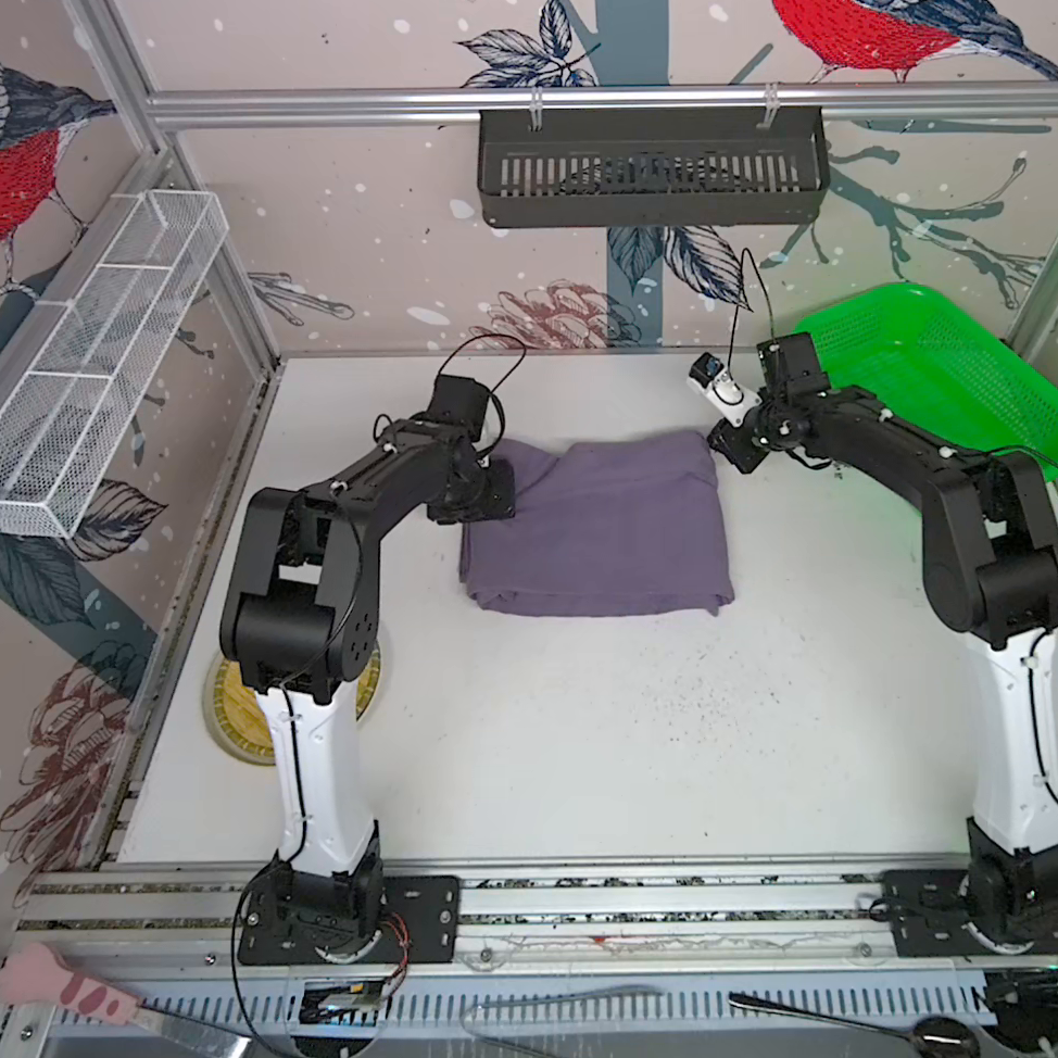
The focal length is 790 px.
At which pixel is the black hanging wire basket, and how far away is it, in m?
(538, 168), 0.974 m
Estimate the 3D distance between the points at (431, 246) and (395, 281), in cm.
9.0
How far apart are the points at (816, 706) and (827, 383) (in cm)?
35.9
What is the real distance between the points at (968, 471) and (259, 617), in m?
0.55
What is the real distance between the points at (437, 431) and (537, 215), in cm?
32.7
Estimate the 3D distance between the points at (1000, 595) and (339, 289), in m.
1.00
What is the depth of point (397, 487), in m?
0.66
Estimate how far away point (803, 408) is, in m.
0.82
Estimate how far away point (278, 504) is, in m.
0.56
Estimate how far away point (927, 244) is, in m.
1.15
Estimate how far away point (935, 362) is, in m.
1.20
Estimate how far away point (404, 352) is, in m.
1.29
